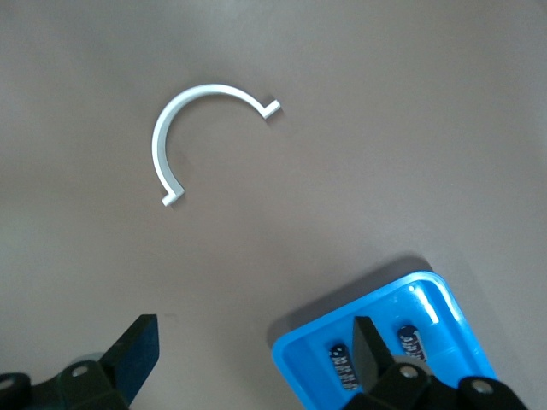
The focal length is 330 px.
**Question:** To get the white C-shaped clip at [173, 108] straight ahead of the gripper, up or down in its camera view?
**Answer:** up

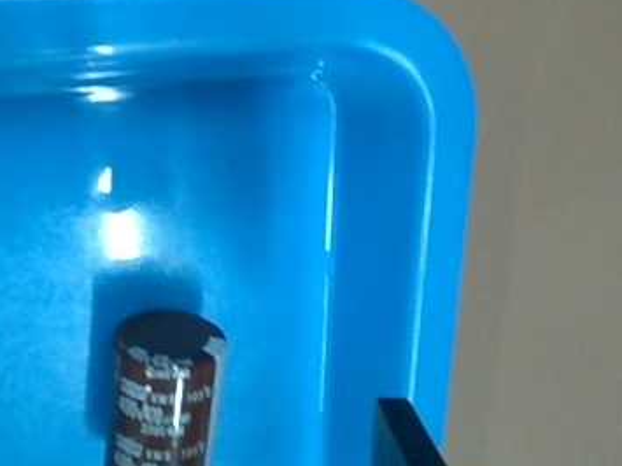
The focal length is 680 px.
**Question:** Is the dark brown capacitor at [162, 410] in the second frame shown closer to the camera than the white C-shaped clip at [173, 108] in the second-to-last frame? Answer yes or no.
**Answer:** yes

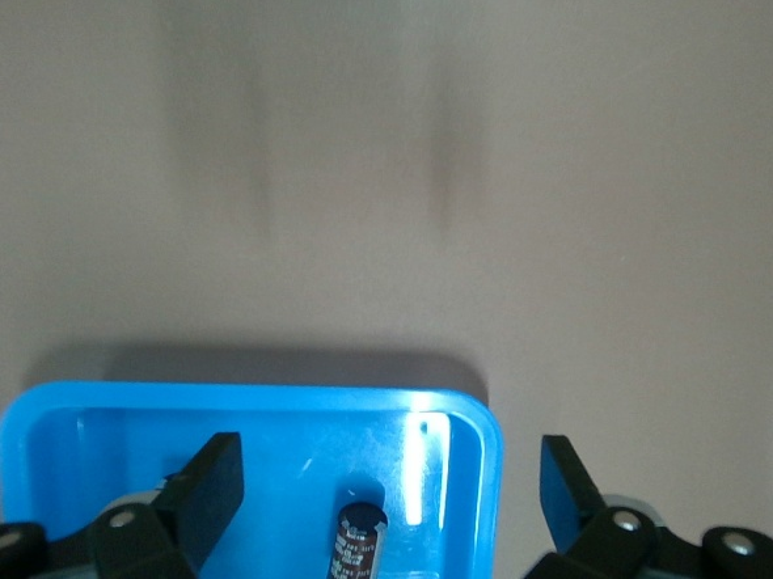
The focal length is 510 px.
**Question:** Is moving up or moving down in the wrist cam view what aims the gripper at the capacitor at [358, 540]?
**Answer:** down

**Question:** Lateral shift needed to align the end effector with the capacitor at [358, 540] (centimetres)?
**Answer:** 2.6 centimetres left

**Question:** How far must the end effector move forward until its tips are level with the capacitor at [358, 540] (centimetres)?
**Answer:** 11.0 centimetres

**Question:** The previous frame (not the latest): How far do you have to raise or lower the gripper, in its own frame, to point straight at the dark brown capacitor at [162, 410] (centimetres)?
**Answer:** 0.6 centimetres up

